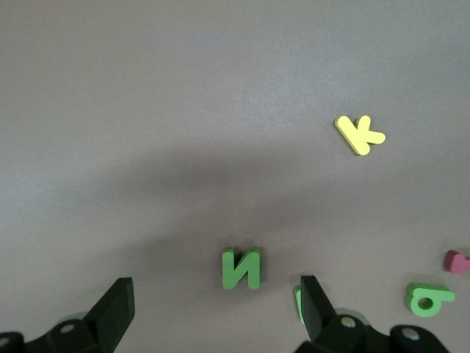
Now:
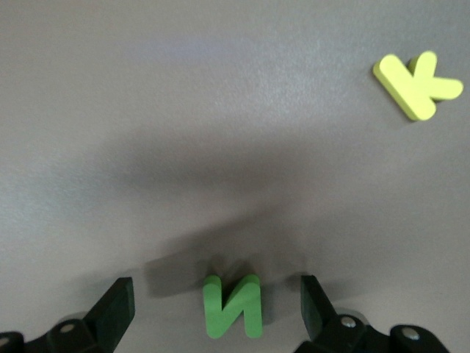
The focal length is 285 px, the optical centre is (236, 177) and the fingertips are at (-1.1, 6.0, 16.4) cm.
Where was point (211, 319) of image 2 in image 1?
[226, 276]
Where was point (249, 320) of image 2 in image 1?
[251, 277]
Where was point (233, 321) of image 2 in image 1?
[240, 278]
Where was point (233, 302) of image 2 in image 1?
[241, 265]
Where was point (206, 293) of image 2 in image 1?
[224, 258]
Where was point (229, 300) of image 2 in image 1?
[239, 263]
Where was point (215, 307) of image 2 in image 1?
[229, 267]
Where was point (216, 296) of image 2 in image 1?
[230, 260]
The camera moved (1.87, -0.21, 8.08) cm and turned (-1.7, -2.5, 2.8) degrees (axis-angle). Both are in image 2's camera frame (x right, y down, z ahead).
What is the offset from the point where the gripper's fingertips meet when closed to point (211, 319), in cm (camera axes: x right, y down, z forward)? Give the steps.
Match in image 1: (226, 276)
Lens distortion: small
With the camera's turn undone = (226, 276) rotated by (1.7, 2.5, -2.8) degrees = (243, 267)
Parallax in y = 267 - 319 = -52 px
Pixels from centre = 267 - 177 = 90 px
Depth = (focal length * move down - pixels from centre * move ahead) / parallax = (285 * (-0.21) - 90 * 8.08) / (-52) = (-59.85 - 727.2) / (-52) = -787.05 / (-52) = 15.1 cm
Right of the camera = (x - centre x) * depth / focal length = (211 - 236) * 15.1 / 285 = -1.3 cm
Down from the camera = (y - centre y) * depth / focal length = (319 - 177) * 15.1 / 285 = 7.5 cm
Offset = (right, down, depth) - fingertips = (-1.3, 7.5, 15.1) - (-1.1, 6.0, 16.4) = (-0.2, 1.5, -1.3) cm
Is that point where the fingertips would close? maybe
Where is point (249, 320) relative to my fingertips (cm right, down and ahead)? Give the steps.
Match in image 1: (251, 277)
Lens distortion: small
With the camera's turn undone = (251, 277) rotated by (1.7, 2.5, -2.8) degrees = (268, 267)
Parallax in y = 267 - 320 = -53 px
Pixels from centre = 267 - 177 = 90 px
Depth = (focal length * move down - pixels from centre * move ahead) / parallax = (285 * (-0.21) - 90 * 8.08) / (-53) = (-59.85 - 727.2) / (-53) = -787.05 / (-53) = 14.8 cm
Right of the camera = (x - centre x) * depth / focal length = (249 - 236) * 14.8 / 285 = 0.7 cm
Down from the camera = (y - centre y) * depth / focal length = (320 - 177) * 14.8 / 285 = 7.4 cm
Offset = (right, down, depth) - fingertips = (0.7, 7.4, 14.8) - (-1.1, 6.0, 16.4) = (1.8, 1.4, -1.6) cm
Is that point where the fingertips would close? maybe
